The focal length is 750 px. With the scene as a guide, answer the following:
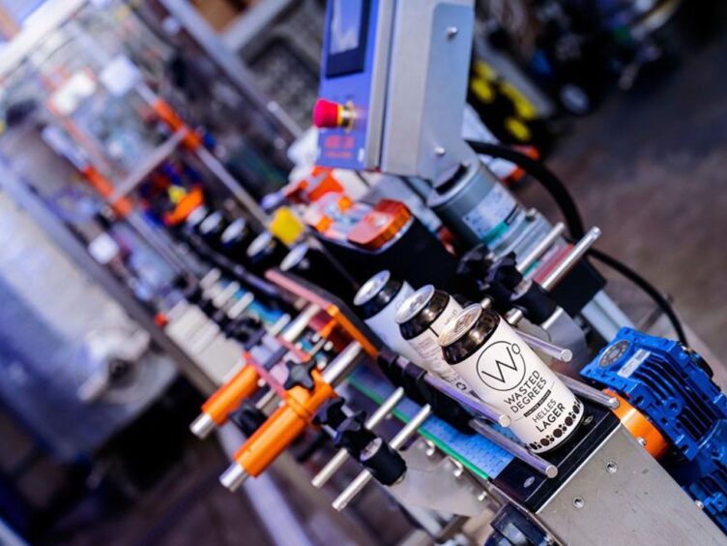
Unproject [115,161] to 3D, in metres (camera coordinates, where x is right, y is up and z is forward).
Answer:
(-1.22, 0.55, 3.68)

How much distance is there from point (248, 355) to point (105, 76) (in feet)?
8.14

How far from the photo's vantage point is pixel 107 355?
5.22 metres

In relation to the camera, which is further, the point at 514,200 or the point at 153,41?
the point at 153,41

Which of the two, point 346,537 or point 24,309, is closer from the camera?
point 346,537

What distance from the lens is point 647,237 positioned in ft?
11.6

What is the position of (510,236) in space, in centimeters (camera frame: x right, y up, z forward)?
(27, 7, 139)

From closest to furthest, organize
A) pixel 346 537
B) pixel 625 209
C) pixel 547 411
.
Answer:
pixel 547 411, pixel 346 537, pixel 625 209

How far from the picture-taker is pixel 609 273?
6.84 ft

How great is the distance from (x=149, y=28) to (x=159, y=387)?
8.94 feet

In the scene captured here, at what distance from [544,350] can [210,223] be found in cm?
152

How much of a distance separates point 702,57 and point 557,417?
429cm

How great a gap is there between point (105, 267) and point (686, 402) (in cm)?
289

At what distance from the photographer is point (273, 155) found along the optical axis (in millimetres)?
3776

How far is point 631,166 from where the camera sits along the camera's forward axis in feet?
13.5

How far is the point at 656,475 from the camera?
0.91 m

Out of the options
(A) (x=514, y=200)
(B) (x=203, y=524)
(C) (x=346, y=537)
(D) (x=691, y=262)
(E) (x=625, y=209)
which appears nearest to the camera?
(A) (x=514, y=200)

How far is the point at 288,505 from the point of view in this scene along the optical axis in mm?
3474

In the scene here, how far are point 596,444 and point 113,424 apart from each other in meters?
5.13

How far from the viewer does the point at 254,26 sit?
438 centimetres

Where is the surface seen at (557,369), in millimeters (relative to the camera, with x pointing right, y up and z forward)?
(305, -151, 1175)

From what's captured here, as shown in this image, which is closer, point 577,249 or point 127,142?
point 577,249

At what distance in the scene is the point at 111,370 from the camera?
5179 millimetres
